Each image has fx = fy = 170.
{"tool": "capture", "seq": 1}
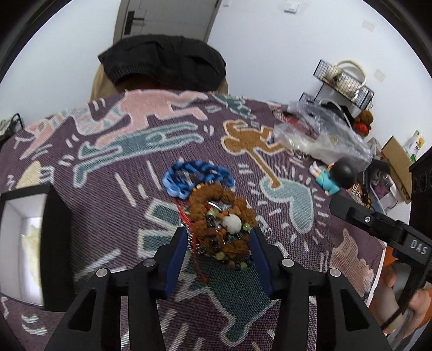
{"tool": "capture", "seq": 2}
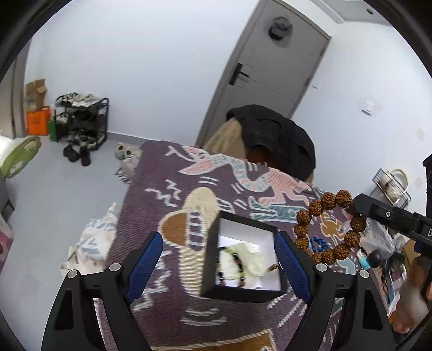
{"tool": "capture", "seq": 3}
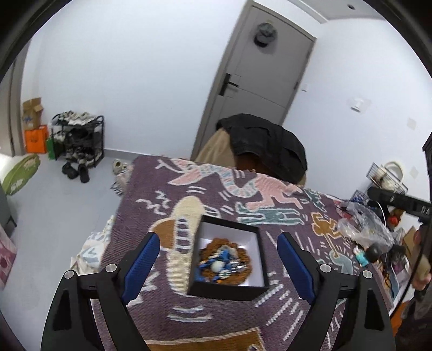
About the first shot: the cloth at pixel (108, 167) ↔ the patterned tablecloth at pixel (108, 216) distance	77 mm
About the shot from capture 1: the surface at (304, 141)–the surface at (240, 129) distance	144 mm
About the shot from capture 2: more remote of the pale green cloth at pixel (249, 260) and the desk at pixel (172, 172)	the desk
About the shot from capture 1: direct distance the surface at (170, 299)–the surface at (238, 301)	68 mm
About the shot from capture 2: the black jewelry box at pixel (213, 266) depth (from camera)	181 mm
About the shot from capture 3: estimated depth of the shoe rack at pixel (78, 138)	1162 mm
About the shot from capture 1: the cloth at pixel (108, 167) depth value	195 mm
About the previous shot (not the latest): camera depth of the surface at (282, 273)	200 mm
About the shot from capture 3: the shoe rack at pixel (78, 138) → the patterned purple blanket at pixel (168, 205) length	1606 mm
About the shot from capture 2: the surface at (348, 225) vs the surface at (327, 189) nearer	the surface at (348, 225)
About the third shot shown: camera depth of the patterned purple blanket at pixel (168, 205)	331 mm
